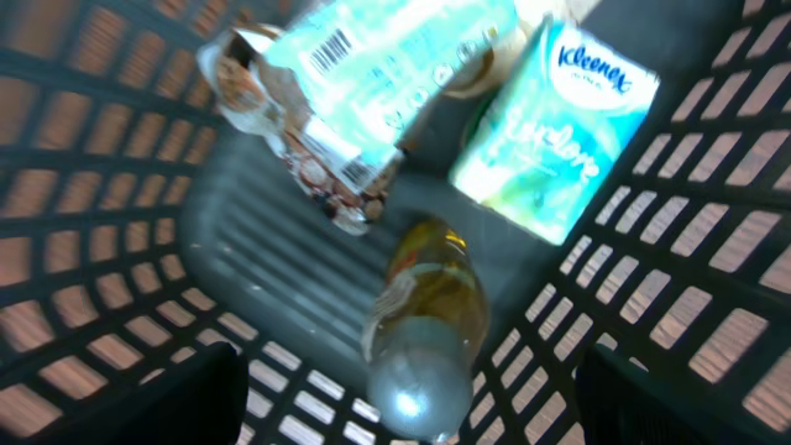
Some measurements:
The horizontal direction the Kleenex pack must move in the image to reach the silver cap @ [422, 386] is left.
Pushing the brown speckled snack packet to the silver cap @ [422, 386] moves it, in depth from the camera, closer
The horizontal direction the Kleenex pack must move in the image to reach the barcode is left.
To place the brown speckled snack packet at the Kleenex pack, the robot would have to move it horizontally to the right in the image.
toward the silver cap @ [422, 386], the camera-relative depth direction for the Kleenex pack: closer
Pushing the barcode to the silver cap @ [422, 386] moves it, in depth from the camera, closer
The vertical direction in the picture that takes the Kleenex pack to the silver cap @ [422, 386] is down.
